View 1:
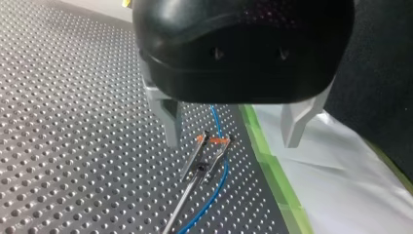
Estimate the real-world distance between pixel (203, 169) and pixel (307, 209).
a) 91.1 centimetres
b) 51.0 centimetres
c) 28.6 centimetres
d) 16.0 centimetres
c)
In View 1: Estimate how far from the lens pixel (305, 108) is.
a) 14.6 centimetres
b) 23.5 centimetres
a)
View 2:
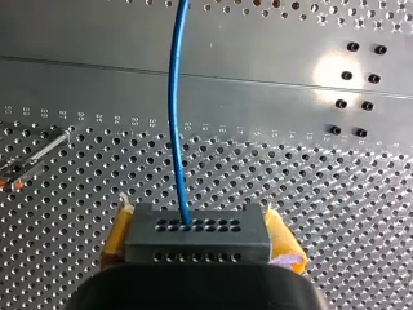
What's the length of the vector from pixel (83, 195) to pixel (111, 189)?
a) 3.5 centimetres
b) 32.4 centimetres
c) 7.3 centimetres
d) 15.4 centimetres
a)
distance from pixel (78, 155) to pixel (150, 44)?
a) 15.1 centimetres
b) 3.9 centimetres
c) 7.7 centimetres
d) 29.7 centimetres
a)
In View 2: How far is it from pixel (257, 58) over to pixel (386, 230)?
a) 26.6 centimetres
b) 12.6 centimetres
a)
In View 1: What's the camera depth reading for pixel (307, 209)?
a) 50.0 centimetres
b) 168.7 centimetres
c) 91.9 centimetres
a)
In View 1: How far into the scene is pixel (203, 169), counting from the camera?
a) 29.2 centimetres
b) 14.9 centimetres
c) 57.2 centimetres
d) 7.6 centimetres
a)
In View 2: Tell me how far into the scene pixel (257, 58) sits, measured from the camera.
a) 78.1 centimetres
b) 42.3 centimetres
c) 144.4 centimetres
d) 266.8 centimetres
b)
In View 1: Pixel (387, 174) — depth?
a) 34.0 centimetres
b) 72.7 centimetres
b)
